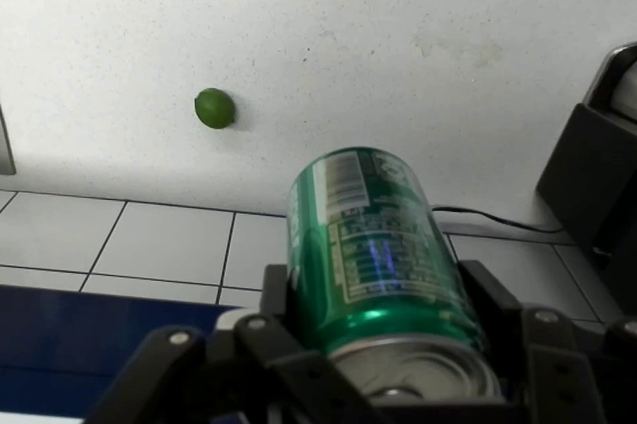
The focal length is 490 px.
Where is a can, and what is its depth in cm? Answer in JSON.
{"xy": [380, 301], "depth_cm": 12.6}
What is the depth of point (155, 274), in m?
0.770
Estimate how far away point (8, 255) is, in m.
0.772
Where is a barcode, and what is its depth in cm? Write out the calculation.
Location: (345, 179)
Opposite edges: (326, 188), (363, 178)
Apparent span = √((363 − 326)² + (188 − 178)²) = 38 px
Actual span ≈ 1.3 cm
Depth = focal length × actual span ÷ apparent span = 490 × 1.3 ÷ 38 = 16.8 cm
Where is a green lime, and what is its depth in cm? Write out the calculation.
Location: (213, 103)
Opposite edges: (195, 108), (235, 108)
Apparent span = 235 − 195 = 40 px
Actual span ≈ 6.1 cm
Depth = focal length × actual span ÷ apparent span = 490 × 6.1 ÷ 40 = 74.7 cm
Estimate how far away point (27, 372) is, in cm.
21.7
